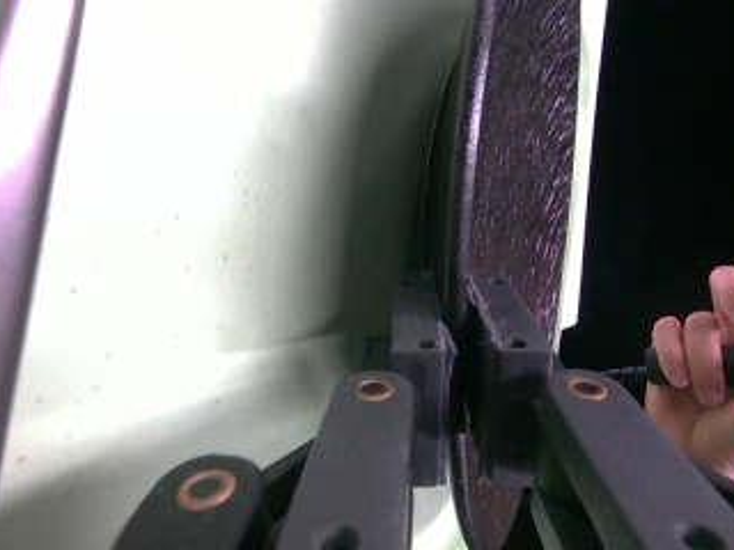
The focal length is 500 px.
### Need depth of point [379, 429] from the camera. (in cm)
6.3 cm

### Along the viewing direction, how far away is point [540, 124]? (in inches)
7.9 in

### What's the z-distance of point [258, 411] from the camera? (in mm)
96 mm

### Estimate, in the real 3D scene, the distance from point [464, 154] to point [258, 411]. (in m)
0.062 m

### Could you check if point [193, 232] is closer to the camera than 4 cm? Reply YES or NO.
NO

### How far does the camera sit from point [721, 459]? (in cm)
25.5 cm

